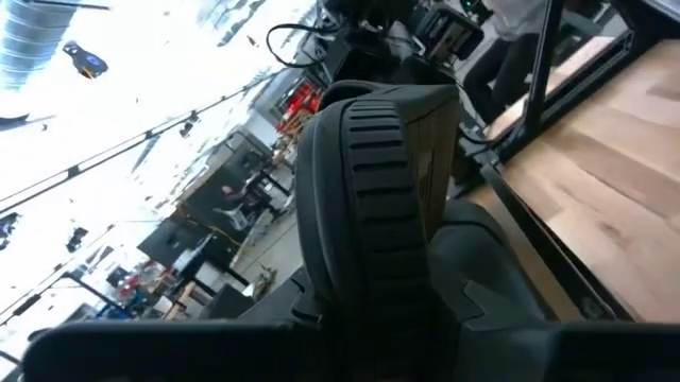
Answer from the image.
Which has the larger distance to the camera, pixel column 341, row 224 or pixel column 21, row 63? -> Pixel column 21, row 63.
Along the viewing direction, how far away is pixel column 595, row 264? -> 38.1 centimetres.
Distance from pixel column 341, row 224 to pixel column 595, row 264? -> 42.7 centimetres.
